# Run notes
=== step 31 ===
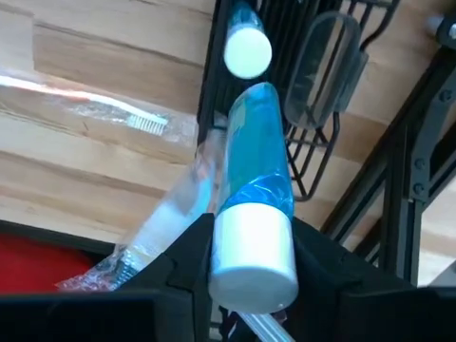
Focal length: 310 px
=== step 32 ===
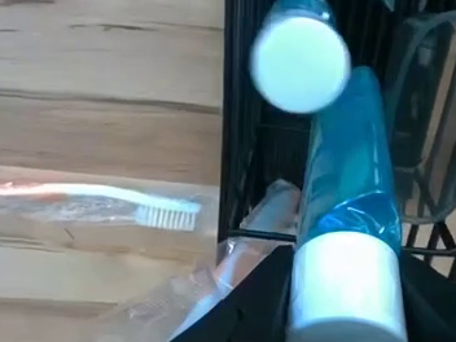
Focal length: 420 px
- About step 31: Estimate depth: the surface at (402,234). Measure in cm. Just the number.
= 23.5
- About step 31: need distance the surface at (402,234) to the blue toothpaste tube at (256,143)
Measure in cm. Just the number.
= 18.3
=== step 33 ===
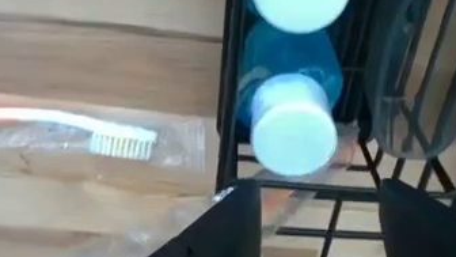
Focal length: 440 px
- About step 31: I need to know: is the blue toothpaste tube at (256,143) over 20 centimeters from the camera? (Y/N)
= N.
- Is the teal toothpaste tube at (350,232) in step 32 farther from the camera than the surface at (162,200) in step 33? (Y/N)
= N.
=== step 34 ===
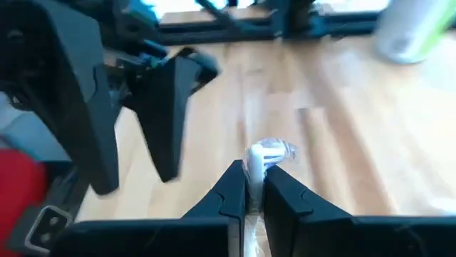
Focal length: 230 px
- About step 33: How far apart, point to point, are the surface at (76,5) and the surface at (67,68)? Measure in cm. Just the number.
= 3.2
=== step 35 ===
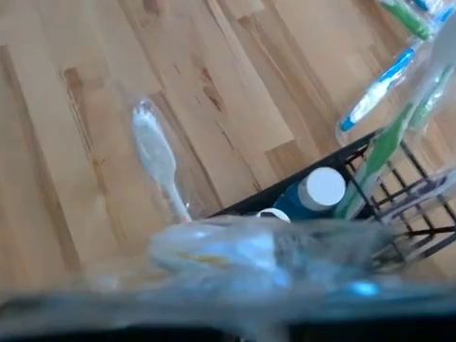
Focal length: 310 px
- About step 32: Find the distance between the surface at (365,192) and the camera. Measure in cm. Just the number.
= 9.5
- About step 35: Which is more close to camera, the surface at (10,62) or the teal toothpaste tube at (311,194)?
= teal toothpaste tube at (311,194)
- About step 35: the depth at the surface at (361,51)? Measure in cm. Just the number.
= 31.4
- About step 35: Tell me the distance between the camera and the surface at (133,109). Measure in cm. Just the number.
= 29.5
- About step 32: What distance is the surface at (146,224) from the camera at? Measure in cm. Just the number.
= 23.8
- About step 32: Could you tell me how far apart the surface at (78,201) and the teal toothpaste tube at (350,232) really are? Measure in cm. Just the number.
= 18.0
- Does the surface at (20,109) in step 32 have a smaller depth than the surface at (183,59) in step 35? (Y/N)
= Y.
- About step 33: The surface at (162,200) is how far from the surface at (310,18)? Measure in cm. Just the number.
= 18.3
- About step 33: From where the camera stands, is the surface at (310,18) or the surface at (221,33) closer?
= surface at (310,18)
